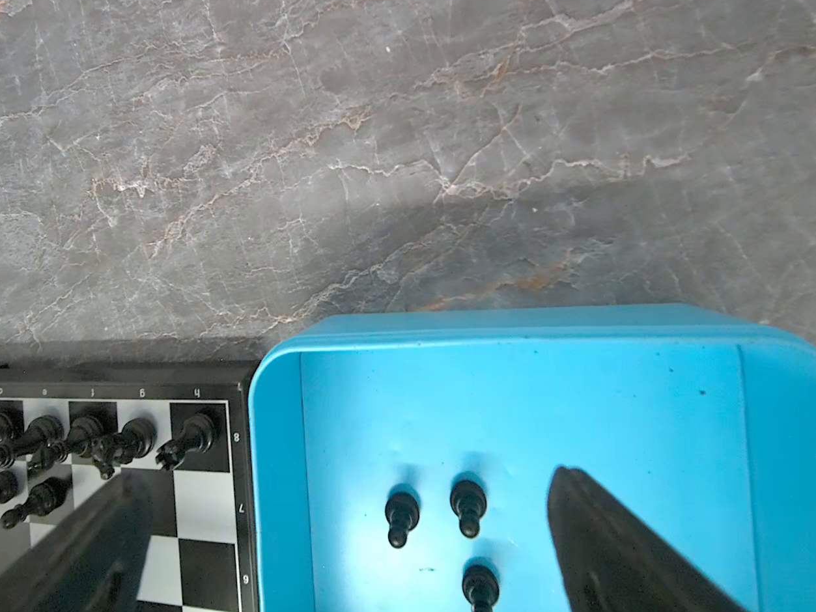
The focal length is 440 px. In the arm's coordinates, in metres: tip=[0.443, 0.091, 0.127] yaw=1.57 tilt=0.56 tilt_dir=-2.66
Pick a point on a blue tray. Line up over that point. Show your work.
Blue tray: pixel (805, 463)
Going straight down, the gripper lands at: (409, 366)
Error right in the picture ≈ 0.128 m
Error up in the picture ≈ -0.014 m
Picture right, in the arm's axes = (cos(yaw), sin(yaw)) = (cos(1.57), sin(1.57)) = (0.001, 1.000)
Picture up, in the arm's axes = (-sin(yaw), cos(yaw)) = (-1.000, 0.001)
Move = error right × picture right + error up × picture up = 0.128 × (0.001, 1.000) + (-0.014) × (-1.000, 0.001) = (0.014, 0.128) m
Goal = tip + move = (0.443, 0.091) + (0.014, 0.128) = (0.457, 0.219) m
Length of the move = √(0.014² + 0.128²) = 0.129 m
Lined up already (within 0.02 m)? 0.129 ≥ 0.02, so no
